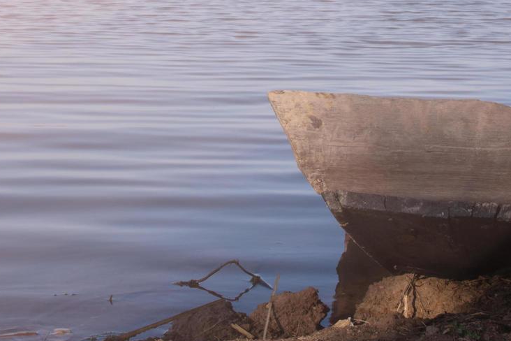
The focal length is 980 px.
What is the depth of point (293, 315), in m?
3.414
